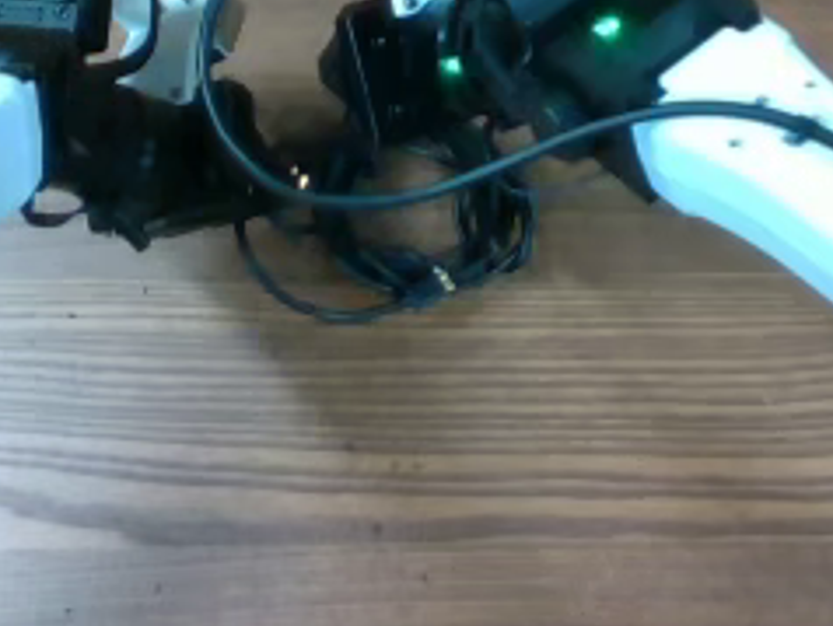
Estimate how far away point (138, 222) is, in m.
0.811
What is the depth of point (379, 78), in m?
0.724
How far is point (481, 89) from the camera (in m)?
0.700
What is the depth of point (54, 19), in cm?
71.2
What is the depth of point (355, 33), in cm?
71.7
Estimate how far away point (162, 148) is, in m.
0.777
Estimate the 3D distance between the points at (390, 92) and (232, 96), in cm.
10.1
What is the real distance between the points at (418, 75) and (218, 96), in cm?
12.3
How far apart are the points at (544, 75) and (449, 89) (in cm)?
10.9
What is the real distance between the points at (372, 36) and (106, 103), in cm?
13.3
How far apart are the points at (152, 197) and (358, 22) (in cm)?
14.8
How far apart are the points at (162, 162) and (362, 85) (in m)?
0.120
